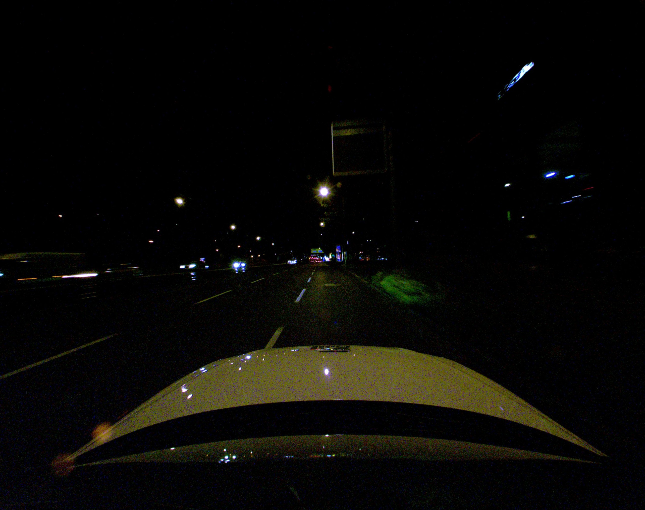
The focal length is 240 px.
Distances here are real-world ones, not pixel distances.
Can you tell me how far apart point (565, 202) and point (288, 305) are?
53.2 feet

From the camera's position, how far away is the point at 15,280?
17215mm

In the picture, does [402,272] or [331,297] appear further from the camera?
[402,272]

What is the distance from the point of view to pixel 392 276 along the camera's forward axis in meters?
8.96

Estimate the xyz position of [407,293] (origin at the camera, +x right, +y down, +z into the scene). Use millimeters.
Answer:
(2256, 1108, 6764)

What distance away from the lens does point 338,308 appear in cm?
698

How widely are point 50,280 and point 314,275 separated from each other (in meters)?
21.3

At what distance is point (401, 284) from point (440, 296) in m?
2.87

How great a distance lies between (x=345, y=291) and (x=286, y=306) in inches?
139

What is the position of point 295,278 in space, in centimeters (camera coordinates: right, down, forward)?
(-212, 166, 1617)

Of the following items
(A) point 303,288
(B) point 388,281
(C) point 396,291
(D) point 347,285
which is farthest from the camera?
(D) point 347,285

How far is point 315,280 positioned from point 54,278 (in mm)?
22094

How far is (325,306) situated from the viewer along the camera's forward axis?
23.6 feet

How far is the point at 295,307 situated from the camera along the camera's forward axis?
703 centimetres

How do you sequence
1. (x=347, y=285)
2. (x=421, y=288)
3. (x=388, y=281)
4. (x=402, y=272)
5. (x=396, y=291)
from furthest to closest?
(x=347, y=285) → (x=402, y=272) → (x=388, y=281) → (x=396, y=291) → (x=421, y=288)

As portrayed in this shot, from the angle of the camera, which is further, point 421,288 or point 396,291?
point 396,291

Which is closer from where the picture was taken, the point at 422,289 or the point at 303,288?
the point at 422,289

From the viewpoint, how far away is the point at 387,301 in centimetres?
783

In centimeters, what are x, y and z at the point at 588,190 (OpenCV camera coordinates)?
(1326, -315, 1223)

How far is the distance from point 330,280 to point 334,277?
1.66 metres

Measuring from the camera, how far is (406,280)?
26.7ft

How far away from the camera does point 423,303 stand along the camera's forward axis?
580 centimetres

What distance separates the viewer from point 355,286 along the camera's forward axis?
11.9m
